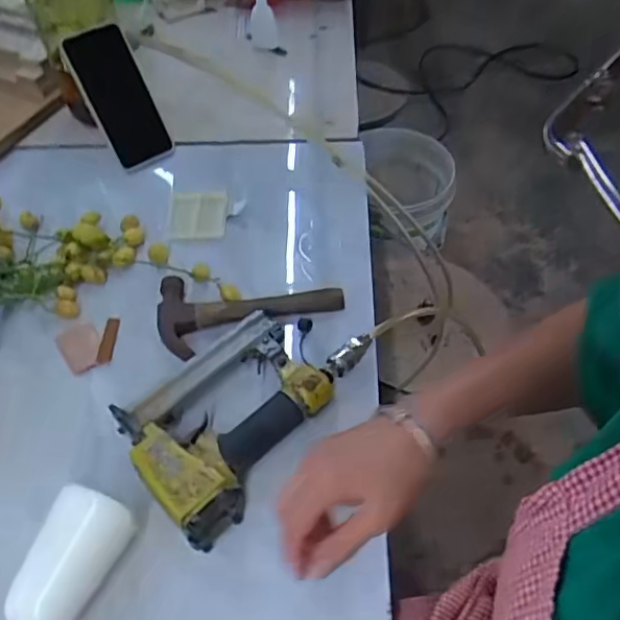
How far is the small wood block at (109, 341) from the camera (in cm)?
60.2
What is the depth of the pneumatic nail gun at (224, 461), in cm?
52.8
